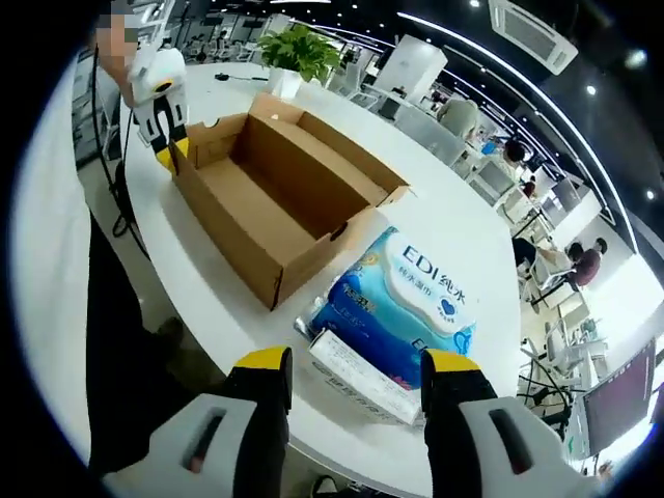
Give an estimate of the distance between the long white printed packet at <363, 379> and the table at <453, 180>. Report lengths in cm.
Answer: Around 97.5 centimetres.
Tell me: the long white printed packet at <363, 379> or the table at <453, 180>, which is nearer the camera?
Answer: Going with the long white printed packet.
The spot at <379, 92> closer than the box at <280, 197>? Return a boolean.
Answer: False
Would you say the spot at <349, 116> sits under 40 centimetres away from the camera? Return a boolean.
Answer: False
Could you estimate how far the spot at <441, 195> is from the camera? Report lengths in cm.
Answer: 67.3 centimetres or so.
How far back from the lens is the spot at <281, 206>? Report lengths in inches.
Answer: The depth is 12.6 inches.
